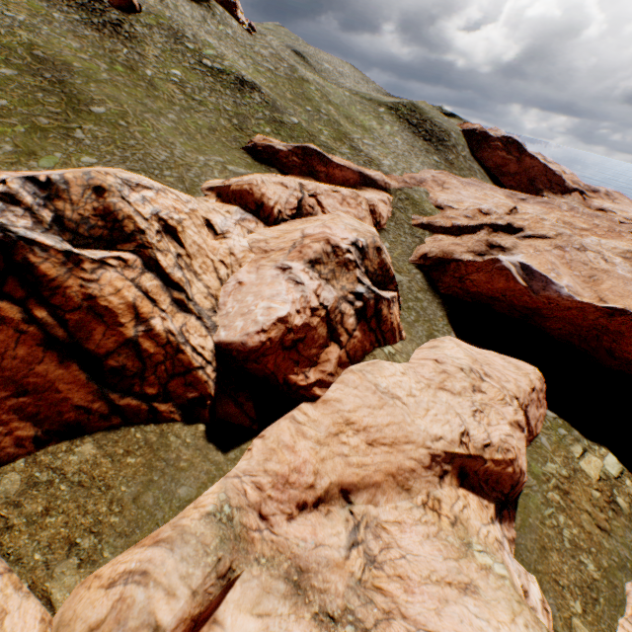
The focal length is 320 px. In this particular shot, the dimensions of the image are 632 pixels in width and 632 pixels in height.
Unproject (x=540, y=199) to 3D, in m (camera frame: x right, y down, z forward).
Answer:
(36.88, -19.05, 51.88)

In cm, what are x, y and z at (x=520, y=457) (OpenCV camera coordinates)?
(1221, 844, 1883)

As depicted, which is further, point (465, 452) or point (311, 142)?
point (311, 142)

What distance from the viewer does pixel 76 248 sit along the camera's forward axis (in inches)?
571

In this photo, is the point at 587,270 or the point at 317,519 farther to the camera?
the point at 587,270

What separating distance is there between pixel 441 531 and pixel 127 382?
16.0 m

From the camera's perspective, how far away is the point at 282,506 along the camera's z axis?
1448cm

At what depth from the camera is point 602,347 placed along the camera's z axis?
30.4 metres

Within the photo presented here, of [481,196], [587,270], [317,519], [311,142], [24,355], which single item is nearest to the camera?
[24,355]

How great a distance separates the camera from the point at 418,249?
34.4 meters

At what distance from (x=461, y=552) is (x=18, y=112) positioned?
131 ft

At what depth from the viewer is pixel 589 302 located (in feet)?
88.6

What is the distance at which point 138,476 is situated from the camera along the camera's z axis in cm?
1348

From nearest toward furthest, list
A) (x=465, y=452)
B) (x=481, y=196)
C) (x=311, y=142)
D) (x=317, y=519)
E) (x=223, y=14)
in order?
(x=317, y=519) → (x=465, y=452) → (x=311, y=142) → (x=481, y=196) → (x=223, y=14)

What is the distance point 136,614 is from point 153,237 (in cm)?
1474

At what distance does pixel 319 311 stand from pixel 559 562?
19.9m

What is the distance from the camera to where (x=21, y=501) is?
11867 mm

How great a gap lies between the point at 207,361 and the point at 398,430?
1090 cm

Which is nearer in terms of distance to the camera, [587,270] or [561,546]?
[561,546]

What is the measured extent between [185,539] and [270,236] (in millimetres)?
19050

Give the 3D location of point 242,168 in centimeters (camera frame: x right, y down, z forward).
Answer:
(-749, -1502, 3216)

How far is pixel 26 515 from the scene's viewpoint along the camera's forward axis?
1167 cm

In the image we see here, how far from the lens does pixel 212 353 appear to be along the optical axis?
1695 cm
